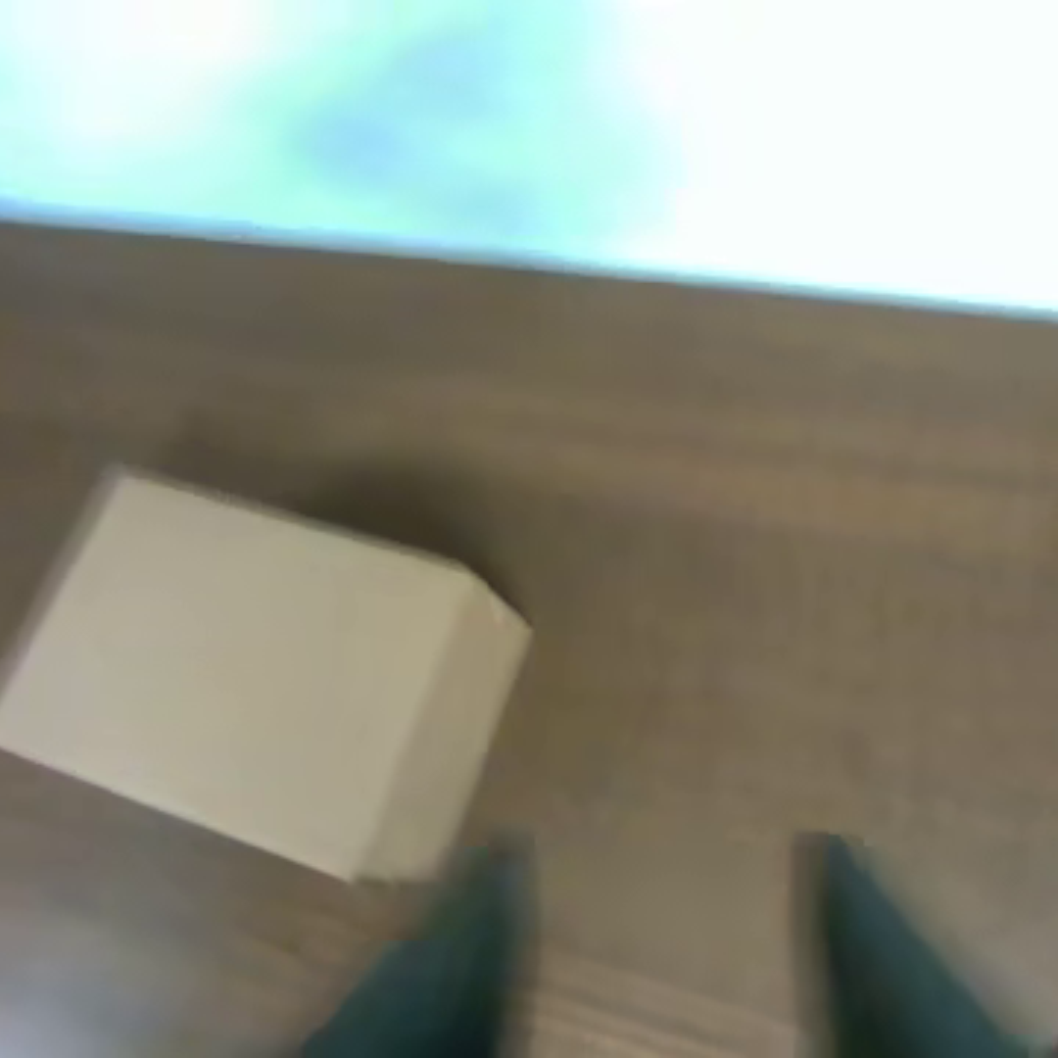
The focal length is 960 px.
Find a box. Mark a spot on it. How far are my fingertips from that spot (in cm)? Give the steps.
Where the fingertips would meet: pixel (665, 877), depth: about 9.5 cm
Box: pixel (239, 674), depth: about 42.2 cm
Forward = object depth - fingertip depth = 42.2 - 9.5 = 32.7 cm
Right of the fingertips: about -19.0 cm
Down from the fingertips: about 3.1 cm
Straight-line distance = sqrt(forward^2 + right^2 + down^2) = sqrt(32.7^2 + (-19.0)^2 + 3.1^2) = 37.9 cm
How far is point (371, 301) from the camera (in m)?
0.62
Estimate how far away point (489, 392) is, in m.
0.58
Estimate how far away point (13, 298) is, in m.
0.67
